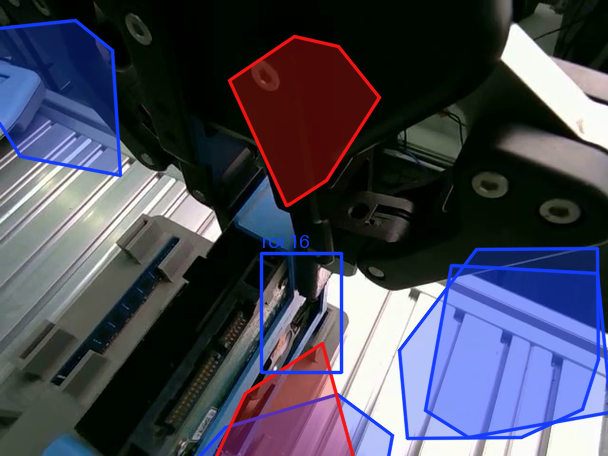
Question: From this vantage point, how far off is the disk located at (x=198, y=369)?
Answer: about 11.2 cm

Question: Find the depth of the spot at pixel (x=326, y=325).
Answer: about 29.5 cm

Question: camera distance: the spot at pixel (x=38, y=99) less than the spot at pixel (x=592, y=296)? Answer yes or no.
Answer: yes

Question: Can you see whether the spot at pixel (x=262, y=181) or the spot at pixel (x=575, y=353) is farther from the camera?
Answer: the spot at pixel (x=575, y=353)

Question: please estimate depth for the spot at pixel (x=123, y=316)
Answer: about 29.4 cm

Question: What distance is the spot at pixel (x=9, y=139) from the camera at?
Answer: about 41.3 cm

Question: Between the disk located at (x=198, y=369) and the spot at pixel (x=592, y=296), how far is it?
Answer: about 144.8 cm

